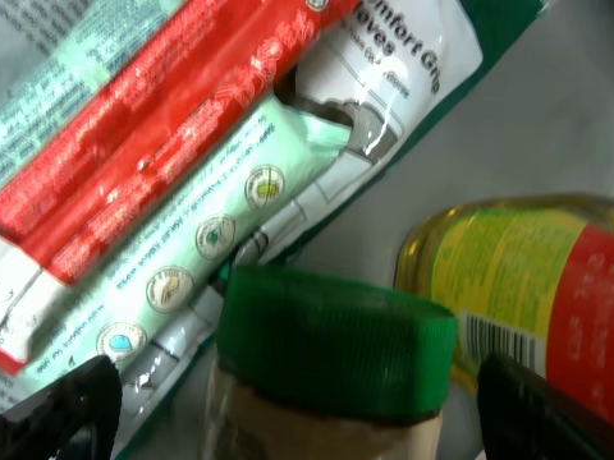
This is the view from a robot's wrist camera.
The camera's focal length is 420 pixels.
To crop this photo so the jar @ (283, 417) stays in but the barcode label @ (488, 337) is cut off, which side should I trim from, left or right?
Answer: right
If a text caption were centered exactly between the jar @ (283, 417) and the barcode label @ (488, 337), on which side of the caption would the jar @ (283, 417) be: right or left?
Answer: left
